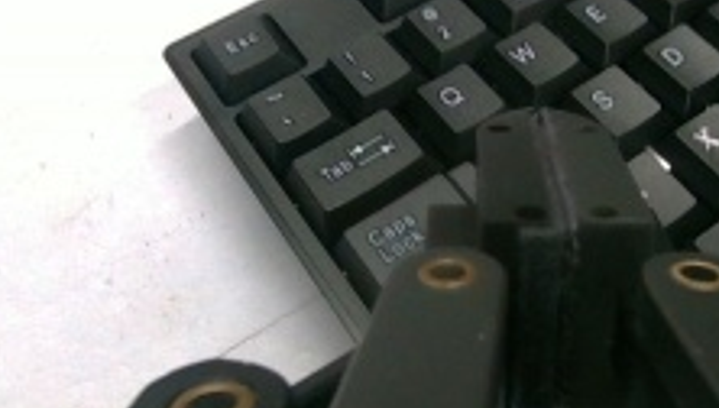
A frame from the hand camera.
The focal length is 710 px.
Give the depth of the spot at 493,137 relative to the camera. Use inches. A rough figure will do. Reply in plain English. Answer: Its depth is about 4 in.
Give the depth of the spot at 607,166 relative to the camera. Use inches. A rough figure will do. Reply in plain English. Answer: Its depth is about 3 in.
Give the depth of the spot at 170,111 relative to the camera. Use inches. A rough figure will do. Reply in plain English. Answer: Its depth is about 7 in.
Give the depth of the spot at 432,105 relative to the camera. Use inches. A rough figure will do. Reply in plain English. Answer: Its depth is about 5 in.
Give the depth of the spot at 649,30 relative to the camera. Use inches. A rough figure will do. Reply in plain English. Answer: Its depth is about 6 in.
Give the depth of the spot at 306,63 relative to the camera. Use inches. A rough figure will do. Reply in plain English. Answer: Its depth is about 6 in.
